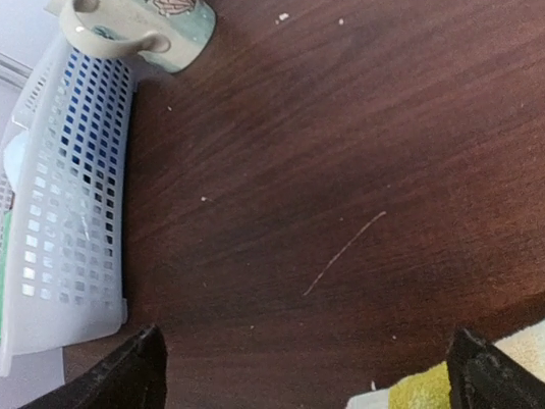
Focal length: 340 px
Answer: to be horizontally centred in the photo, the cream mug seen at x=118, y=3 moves right.
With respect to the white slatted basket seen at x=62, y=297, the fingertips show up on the right side of the frame.
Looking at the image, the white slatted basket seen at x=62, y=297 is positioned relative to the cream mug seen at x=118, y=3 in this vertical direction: down.
